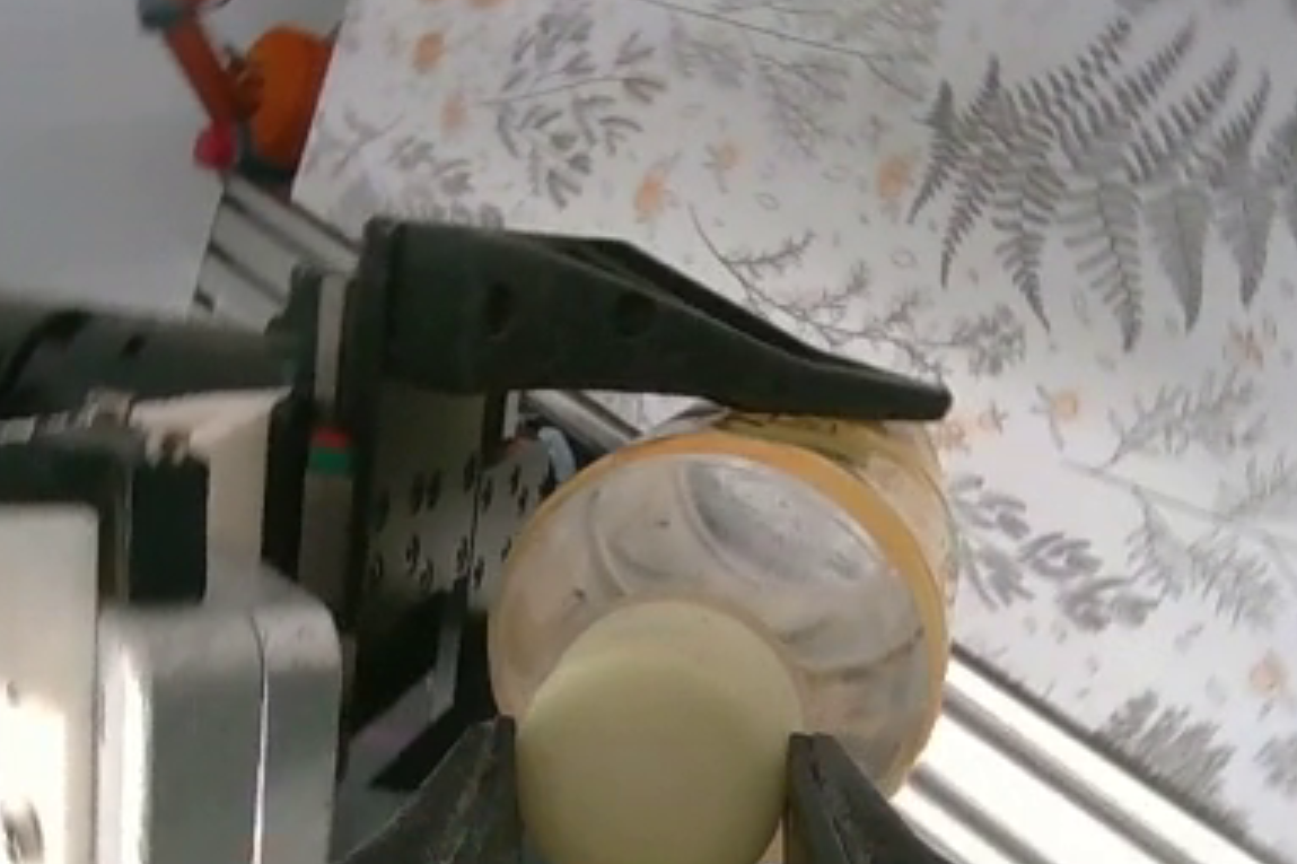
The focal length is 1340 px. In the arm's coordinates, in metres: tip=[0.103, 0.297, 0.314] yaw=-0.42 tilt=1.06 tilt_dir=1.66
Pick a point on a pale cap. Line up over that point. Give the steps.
Pale cap: at (645, 753)
Going straight down, the gripper lands at: (661, 755)
Gap right in the picture ≈ 0.007 m
Gap up in the picture ≈ 0.002 m
Picture right, in the arm's axes = (cos(yaw), sin(yaw)) = (cos(-0.42), sin(-0.42)) = (0.913, -0.408)
Picture up, in the arm's axes = (-sin(yaw), cos(yaw)) = (0.408, 0.913)
Move = gap right * picture right + gap up * picture up = 0.007 * (0.913, -0.408) + 0.002 * (0.408, 0.913) = (0.007, -0.001) m
New position = tip + move = (0.103, 0.297) + (0.007, -0.001) = (0.110, 0.296) m
Length of the move = sqrt(0.007^2 + (-0.001)^2) = 0.007 m
Lined up before moving (within 0.02 m)? 0.007 < 0.02, so yes
